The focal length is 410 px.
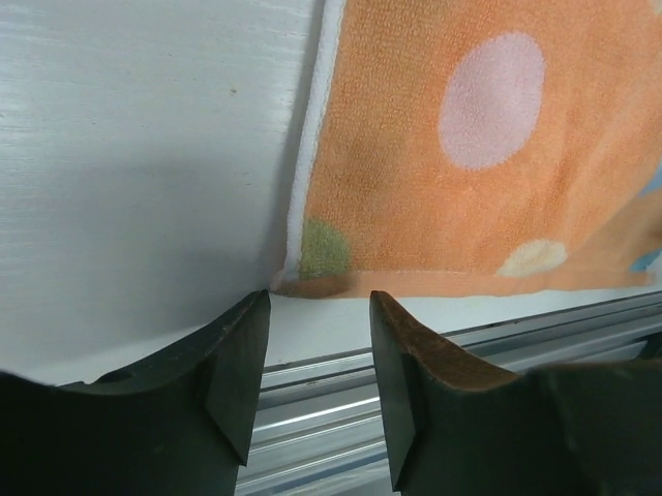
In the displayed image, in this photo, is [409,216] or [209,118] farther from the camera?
[409,216]

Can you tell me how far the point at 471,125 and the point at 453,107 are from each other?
1.1 centimetres

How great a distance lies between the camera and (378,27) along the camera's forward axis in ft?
0.363

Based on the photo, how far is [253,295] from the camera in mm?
135

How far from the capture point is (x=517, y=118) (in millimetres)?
147

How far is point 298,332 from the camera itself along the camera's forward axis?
0.543 ft

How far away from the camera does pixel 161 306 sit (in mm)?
135

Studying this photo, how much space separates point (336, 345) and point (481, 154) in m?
0.099

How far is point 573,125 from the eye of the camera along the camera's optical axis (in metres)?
0.159

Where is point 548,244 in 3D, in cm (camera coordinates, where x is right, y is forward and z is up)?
(10.4, 19.5, 0.5)

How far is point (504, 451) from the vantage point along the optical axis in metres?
0.044

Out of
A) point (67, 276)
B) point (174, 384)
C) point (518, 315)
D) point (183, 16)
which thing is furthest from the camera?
point (518, 315)

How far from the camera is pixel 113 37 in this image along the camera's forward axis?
0.090 meters

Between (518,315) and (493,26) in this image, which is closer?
(493,26)

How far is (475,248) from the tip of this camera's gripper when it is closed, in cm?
7.5

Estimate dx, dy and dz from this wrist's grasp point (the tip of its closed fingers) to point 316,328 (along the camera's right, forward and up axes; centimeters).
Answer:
(-0.2, 1.8, -1.5)

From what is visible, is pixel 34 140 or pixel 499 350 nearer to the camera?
pixel 34 140

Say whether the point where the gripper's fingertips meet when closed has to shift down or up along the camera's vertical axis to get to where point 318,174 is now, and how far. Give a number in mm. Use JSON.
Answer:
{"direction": "up", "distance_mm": 42}

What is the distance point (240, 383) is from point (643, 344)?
1.182 feet

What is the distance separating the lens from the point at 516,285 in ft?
0.670

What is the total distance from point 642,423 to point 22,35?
0.120m

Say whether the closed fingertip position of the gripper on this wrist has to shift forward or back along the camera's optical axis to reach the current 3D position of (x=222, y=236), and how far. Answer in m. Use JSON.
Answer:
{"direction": "back", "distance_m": 0.021}

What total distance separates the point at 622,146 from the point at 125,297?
20.9 centimetres

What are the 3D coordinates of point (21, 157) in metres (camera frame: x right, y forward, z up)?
(-0.075, 0.096, 0.023)

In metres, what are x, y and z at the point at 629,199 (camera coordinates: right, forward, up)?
(0.149, 0.202, 0.027)

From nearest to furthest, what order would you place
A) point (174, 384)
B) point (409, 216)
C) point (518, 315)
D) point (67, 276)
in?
point (174, 384)
point (67, 276)
point (409, 216)
point (518, 315)

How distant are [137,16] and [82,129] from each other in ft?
0.098
